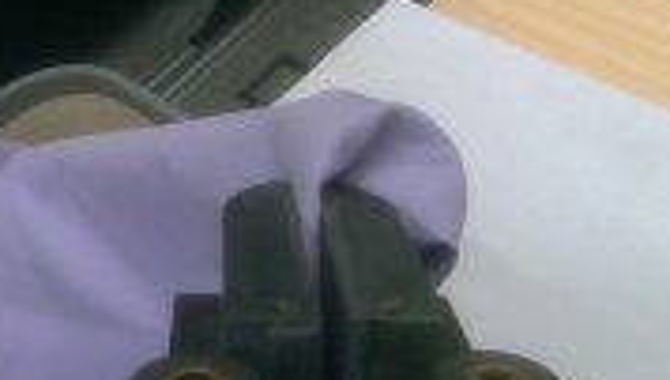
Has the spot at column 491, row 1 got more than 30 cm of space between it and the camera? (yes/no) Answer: yes
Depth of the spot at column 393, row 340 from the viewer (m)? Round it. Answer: 0.07 m
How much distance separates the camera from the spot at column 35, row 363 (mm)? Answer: 162 mm
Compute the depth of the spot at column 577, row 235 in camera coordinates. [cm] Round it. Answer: 32 cm
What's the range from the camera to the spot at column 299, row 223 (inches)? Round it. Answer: 4 in
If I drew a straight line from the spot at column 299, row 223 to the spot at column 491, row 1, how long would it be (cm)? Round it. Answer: 37 cm
